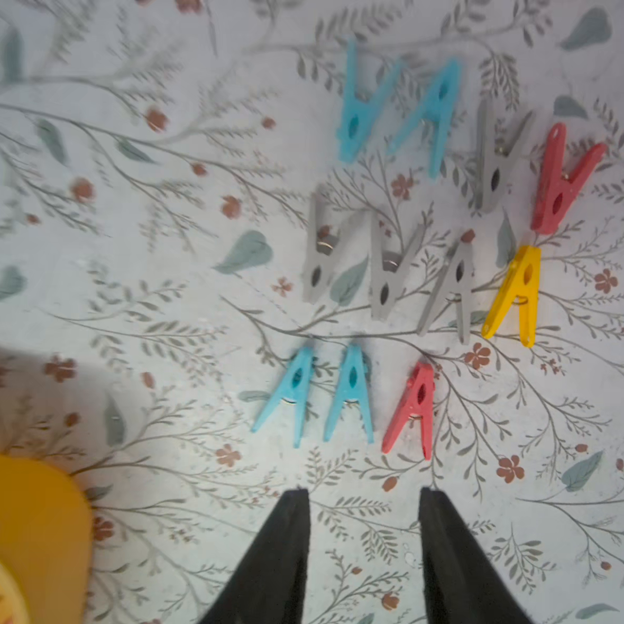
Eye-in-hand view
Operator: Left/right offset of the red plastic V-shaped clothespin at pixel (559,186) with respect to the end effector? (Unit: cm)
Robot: Right by 10.9 centimetres
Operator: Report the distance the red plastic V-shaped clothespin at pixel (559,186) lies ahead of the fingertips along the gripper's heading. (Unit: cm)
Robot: 14.6 centimetres
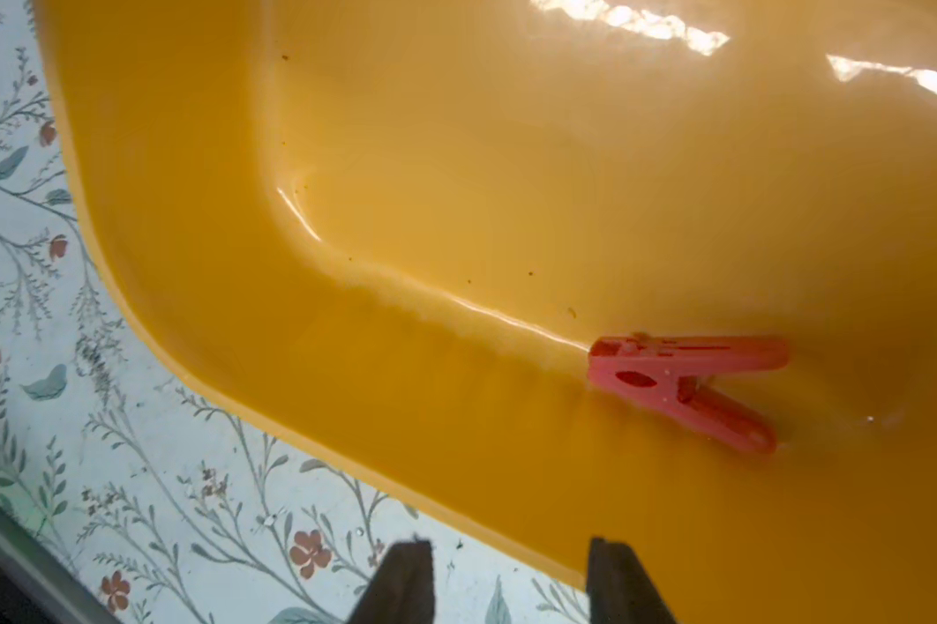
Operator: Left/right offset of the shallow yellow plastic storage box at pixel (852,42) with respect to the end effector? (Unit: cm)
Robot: Right by 7.9 centimetres
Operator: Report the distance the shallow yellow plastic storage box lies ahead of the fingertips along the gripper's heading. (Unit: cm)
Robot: 8.0 centimetres
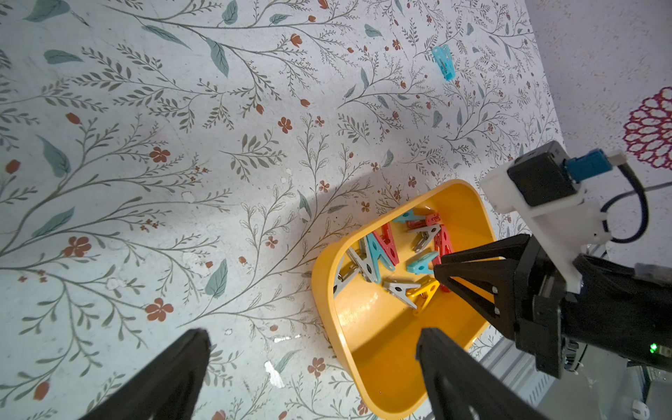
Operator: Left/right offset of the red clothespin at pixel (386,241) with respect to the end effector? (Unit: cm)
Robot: Right by 8.0 centimetres
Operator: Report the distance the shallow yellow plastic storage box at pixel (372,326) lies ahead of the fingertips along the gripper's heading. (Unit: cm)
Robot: 12.7 centimetres
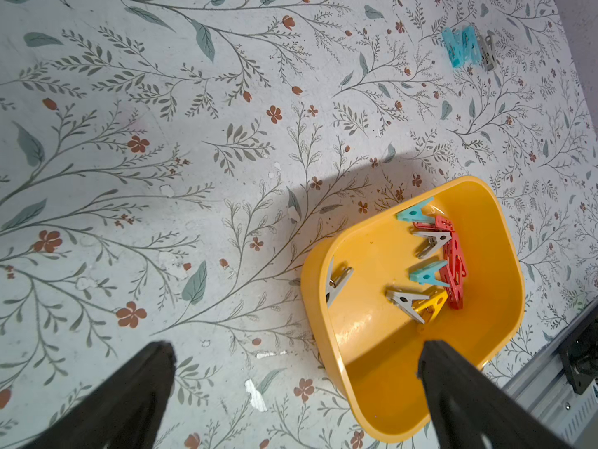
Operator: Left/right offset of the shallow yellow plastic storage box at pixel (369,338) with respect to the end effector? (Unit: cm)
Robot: Right by 6.3 centimetres
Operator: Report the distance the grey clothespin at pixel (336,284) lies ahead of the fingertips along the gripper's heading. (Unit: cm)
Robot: 14.9 centimetres
